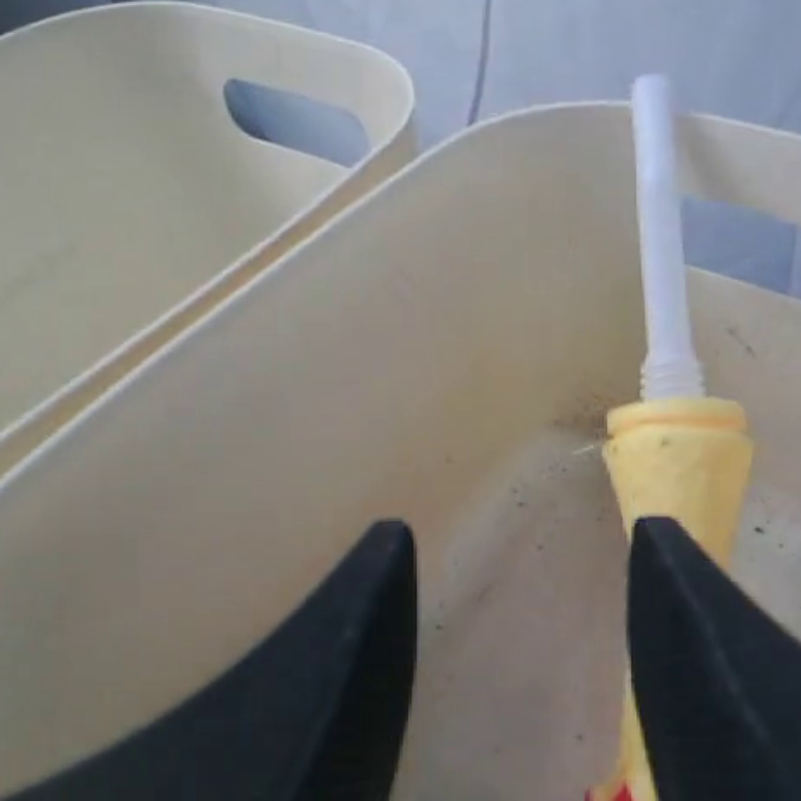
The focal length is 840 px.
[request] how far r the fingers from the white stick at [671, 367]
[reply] About 5.0 inches straight-line.
